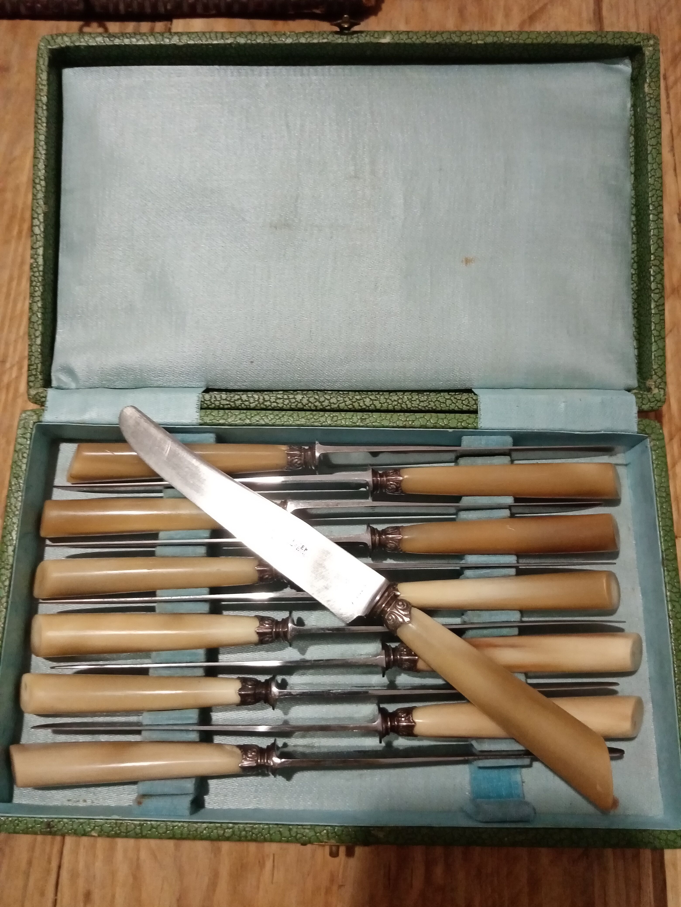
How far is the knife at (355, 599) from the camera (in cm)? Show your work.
Edges: (118, 419), (612, 783)
Real size parallel to the image plane ≈ 22.6 cm
Size in the image = sqrt((612 - 118)^2 + (783 - 419)^2) = 614 px
Focal length ≈ 680 px
Distance = focal length * real size / size in the image = 680 * 22.6 / 614 = 25.0 cm
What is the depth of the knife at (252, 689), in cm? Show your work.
Edges: (18, 693), (456, 693)
Real size parallel to the image plane ≈ 16.6 cm
Size in the image = 456 - 18 = 438 px
Distance = focal length * real size / size in the image = 680 * 16.6 / 438 = 25.8 cm
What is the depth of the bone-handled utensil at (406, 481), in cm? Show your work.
Edges: (239, 481), (619, 481)
Real size parallel to the image plane ≈ 15.6 cm
Size in the image = 619 - 239 = 380 px
Distance = focal length * real size / size in the image = 680 * 15.6 / 380 = 27.9 cm
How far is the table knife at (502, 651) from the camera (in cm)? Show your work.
Edges: (80, 670), (643, 647)
Real size parallel to the image plane ≈ 21.5 cm
Size in the image = sqrt((643 - 80)^2 + (670 - 647)^2) = 563 px
Distance = focal length * real size / size in the image = 680 * 21.5 / 563 = 26.0 cm
